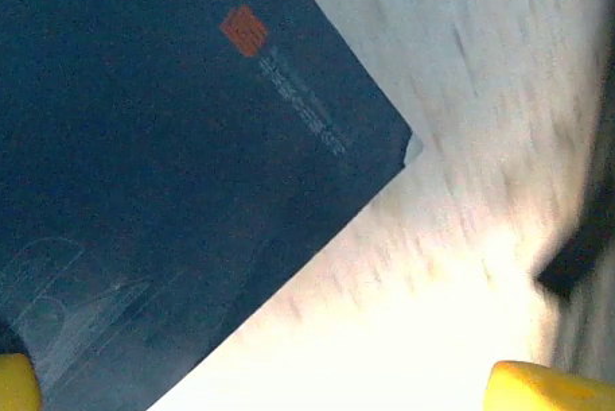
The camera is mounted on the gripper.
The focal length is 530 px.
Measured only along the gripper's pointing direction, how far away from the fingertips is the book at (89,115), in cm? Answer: Approx. 1.9 cm.
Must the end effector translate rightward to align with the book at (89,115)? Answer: nope
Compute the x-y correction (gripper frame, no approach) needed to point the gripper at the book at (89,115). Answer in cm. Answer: Left 2.9 cm and up 4.4 cm.
